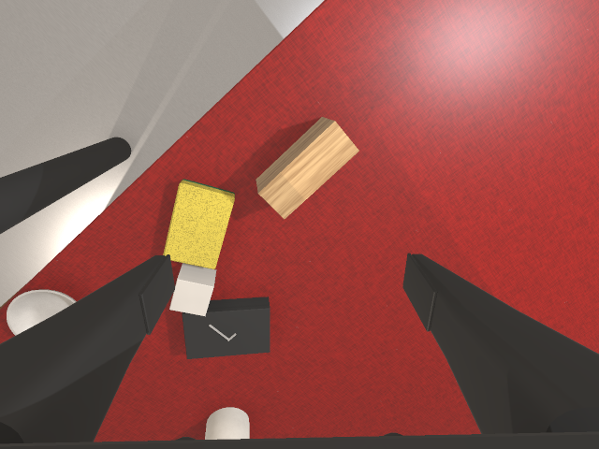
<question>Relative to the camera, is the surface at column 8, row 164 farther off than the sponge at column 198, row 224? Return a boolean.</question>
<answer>true</answer>
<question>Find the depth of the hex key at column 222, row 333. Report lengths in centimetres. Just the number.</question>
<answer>52.4</answer>
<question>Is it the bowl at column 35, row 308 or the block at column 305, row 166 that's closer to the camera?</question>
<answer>block</answer>
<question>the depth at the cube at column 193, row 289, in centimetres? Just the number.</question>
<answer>47.3</answer>
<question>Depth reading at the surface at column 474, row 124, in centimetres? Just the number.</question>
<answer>50.3</answer>
